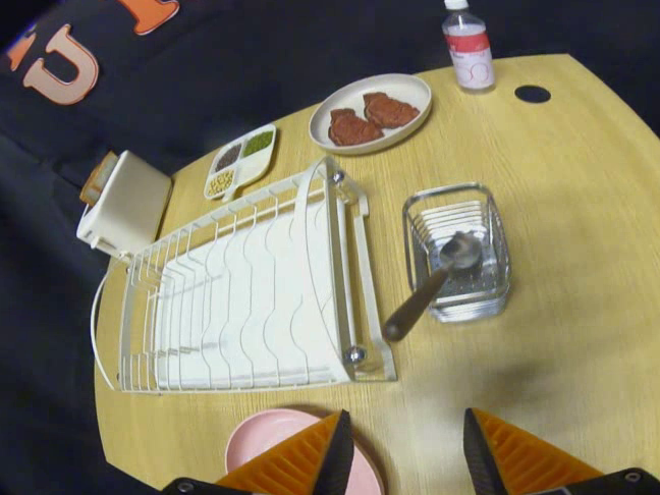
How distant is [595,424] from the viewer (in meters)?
0.167

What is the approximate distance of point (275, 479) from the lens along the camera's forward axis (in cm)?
8.2

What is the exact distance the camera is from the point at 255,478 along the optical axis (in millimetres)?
82

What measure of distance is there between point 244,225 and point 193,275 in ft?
0.385

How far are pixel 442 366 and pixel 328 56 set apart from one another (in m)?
0.603

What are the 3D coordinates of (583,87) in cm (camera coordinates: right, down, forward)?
(35.0, -29.7, 33.5)

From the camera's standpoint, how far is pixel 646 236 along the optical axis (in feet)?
0.708

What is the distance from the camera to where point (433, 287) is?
21.1 centimetres

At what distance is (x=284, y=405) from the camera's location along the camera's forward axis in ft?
1.025

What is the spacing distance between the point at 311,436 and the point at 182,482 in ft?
0.199

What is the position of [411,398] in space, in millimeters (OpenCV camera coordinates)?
(67, 151, 257)

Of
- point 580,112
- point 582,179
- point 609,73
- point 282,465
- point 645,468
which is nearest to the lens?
point 282,465

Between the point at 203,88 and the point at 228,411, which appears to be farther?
the point at 203,88

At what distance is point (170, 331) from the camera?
45.0 centimetres

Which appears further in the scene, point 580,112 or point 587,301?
point 580,112

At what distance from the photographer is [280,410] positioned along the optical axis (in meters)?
0.283

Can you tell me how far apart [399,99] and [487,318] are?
0.396 metres

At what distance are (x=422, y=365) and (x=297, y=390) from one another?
0.442 ft

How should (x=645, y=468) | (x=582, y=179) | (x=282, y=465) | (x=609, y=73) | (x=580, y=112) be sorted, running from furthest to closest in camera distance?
1. (x=609, y=73)
2. (x=580, y=112)
3. (x=582, y=179)
4. (x=645, y=468)
5. (x=282, y=465)

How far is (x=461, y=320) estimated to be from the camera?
0.268 metres

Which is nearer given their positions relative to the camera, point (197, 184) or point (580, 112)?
point (580, 112)

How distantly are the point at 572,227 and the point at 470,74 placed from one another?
0.288 meters

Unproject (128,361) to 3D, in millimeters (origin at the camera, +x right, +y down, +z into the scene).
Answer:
(-306, 172, 397)
